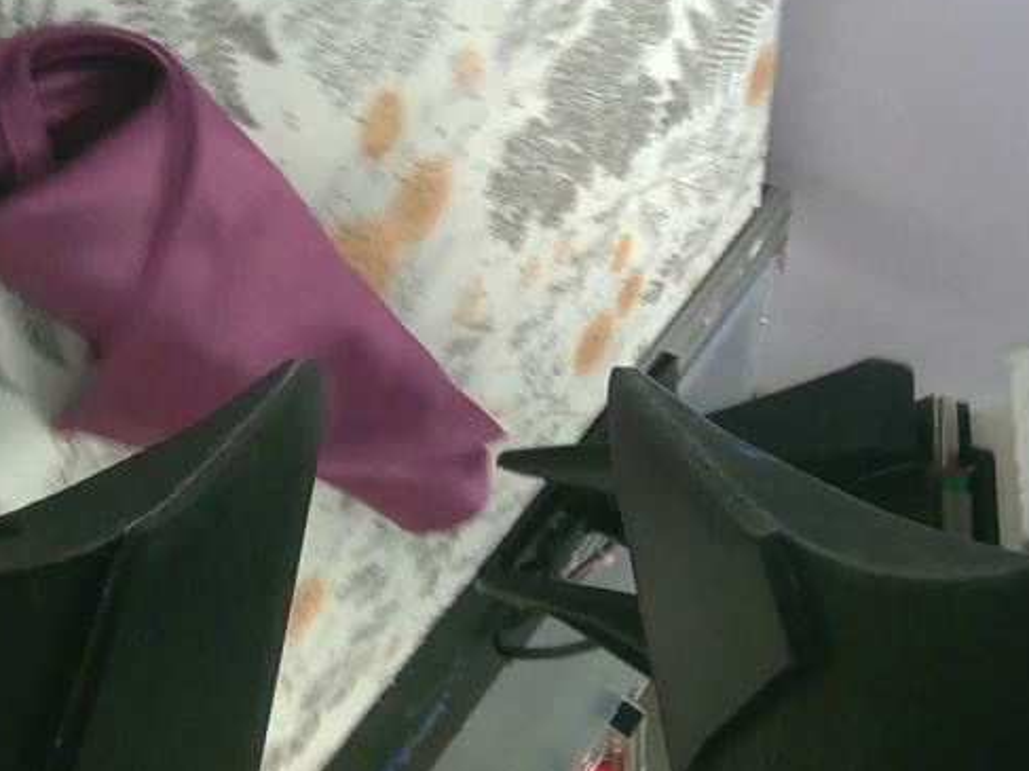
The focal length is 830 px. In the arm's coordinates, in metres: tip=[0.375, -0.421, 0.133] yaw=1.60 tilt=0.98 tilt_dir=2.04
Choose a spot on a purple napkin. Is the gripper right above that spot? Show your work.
Purple napkin: at (66, 157)
Going straight down, the gripper lands at: (193, 260)
Gap right in the picture ≈ -0.012 m
Gap up in the picture ≈ 0.023 m
Picture right, in the arm's axes = (cos(yaw), sin(yaw)) = (cos(1.60), sin(1.60)) = (-0.029, 1.000)
Picture up, in the arm's axes = (-sin(yaw), cos(yaw)) = (-1.000, -0.029)
Move = gap right × picture right + gap up × picture up = -0.012 × (-0.029, 1.000) + 0.023 × (-1.000, -0.029) = (-0.023, -0.013) m
New position = tip + move = (0.375, -0.421) + (-0.023, -0.013) = (0.352, -0.434) m
Distance to move = √((-0.023)² + (-0.013)²) = 0.026 m
Lined up (within 0.02 m)? 0.026 ≥ 0.02, so no
